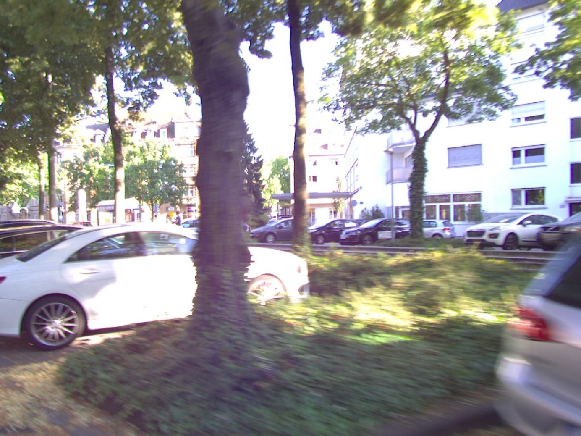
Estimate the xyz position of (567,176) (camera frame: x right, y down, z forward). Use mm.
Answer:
(17298, -2535, 28147)

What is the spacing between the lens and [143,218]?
548cm

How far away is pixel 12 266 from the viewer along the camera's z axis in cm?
457

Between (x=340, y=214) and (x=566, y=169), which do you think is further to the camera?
(x=340, y=214)

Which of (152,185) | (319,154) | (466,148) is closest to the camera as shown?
(466,148)

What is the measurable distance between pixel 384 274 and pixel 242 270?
2455 millimetres

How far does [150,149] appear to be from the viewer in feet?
197

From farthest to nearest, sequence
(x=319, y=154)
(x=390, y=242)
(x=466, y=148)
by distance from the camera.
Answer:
(x=319, y=154)
(x=466, y=148)
(x=390, y=242)

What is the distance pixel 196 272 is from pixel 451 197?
29.8 m

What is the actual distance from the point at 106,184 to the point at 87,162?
22.2 ft

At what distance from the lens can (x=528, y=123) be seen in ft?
96.4

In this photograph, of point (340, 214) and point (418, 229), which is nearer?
point (418, 229)

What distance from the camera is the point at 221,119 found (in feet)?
11.2

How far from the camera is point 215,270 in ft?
17.9

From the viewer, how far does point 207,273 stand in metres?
5.41

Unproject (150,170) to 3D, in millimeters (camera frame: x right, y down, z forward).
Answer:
(-20389, -6705, 59264)

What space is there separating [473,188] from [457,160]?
2.36 meters

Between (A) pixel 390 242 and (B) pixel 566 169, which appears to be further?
(B) pixel 566 169

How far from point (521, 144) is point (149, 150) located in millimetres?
47257

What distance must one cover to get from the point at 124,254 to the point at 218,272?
1.22 meters

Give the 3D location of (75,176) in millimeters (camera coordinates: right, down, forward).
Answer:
(-37654, -7081, 70266)

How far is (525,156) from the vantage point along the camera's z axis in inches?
1168

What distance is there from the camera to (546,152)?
32480 mm
